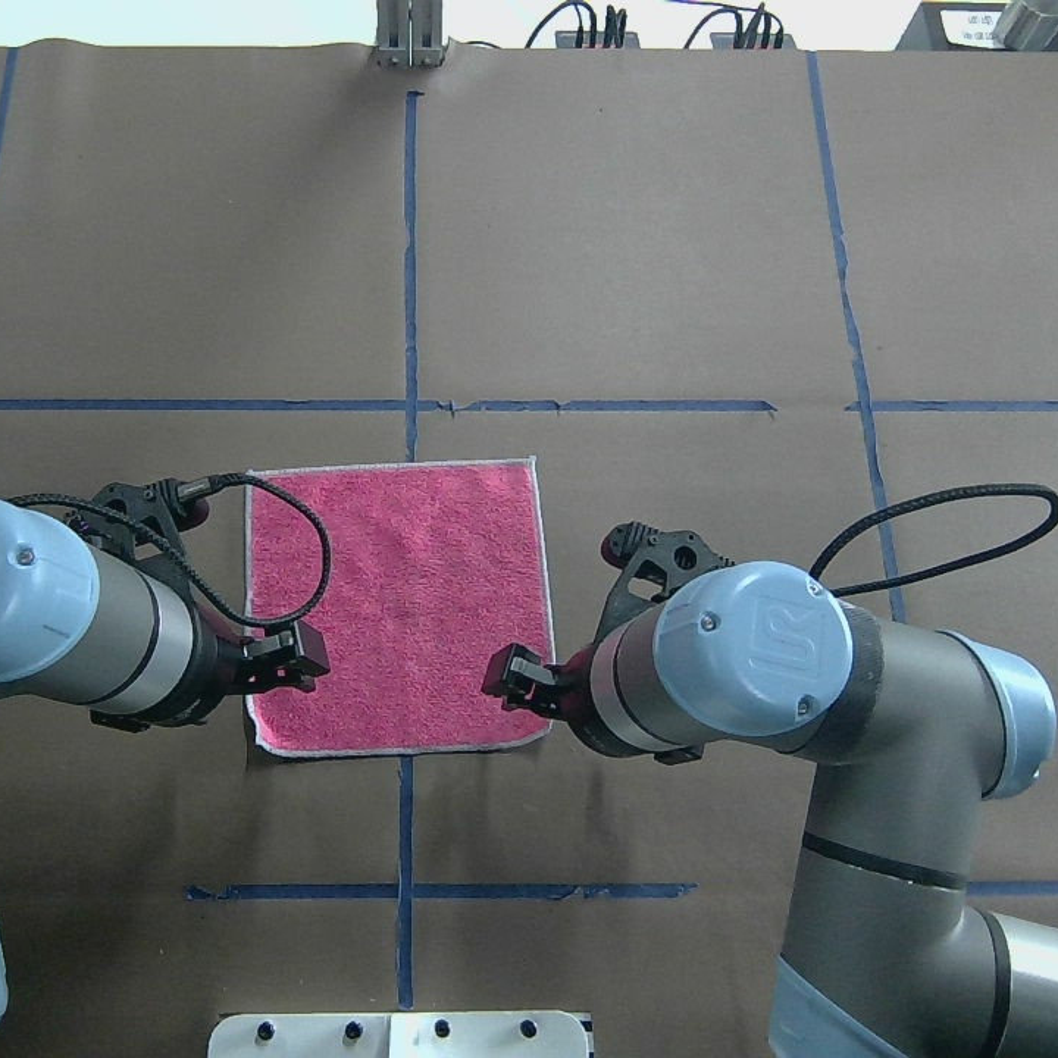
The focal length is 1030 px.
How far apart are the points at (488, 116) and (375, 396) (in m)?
0.329
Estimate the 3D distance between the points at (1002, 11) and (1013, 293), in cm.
39.0
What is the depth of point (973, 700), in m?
0.479
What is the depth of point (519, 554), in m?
0.848
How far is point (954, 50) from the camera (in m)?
1.048
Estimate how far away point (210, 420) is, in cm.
89.6
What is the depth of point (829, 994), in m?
0.472
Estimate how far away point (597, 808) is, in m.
0.780
